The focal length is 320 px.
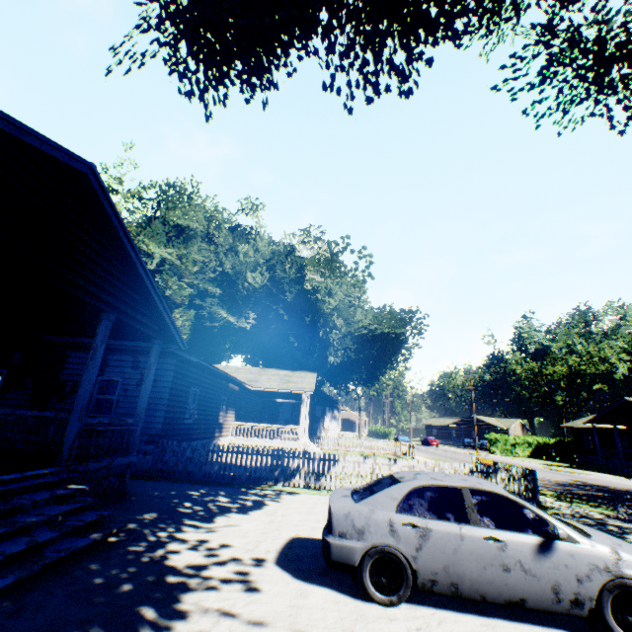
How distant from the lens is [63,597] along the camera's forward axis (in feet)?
13.1

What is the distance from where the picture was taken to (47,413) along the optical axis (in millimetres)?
9414

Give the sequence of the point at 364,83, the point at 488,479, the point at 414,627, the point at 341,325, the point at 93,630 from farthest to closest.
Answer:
the point at 341,325 > the point at 488,479 > the point at 364,83 > the point at 414,627 > the point at 93,630

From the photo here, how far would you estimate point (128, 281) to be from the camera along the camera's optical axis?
27.3ft

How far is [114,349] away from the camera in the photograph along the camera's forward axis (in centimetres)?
1359

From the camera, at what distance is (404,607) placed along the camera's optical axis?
436cm

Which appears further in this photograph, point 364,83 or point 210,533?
point 364,83

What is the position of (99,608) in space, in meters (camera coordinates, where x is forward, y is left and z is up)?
(3.83, 2.63, -3.55)

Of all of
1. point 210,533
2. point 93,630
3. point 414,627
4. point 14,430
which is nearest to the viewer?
point 93,630

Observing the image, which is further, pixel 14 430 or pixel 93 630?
pixel 14 430

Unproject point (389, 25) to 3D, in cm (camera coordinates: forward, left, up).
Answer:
(844, -196, 777)

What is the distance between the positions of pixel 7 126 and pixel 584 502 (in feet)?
66.3

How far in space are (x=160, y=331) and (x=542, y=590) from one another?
407 inches

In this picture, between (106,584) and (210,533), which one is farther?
(210,533)

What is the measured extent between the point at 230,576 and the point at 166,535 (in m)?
2.20

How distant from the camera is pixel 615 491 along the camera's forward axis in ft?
57.0

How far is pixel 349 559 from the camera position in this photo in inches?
181

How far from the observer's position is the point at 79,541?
5.26m

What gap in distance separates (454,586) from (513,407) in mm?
85706

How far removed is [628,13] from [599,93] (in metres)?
1.96

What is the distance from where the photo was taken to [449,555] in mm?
4398

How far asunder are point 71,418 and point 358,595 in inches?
262

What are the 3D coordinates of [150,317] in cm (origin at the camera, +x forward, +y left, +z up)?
(945, 494, -4)
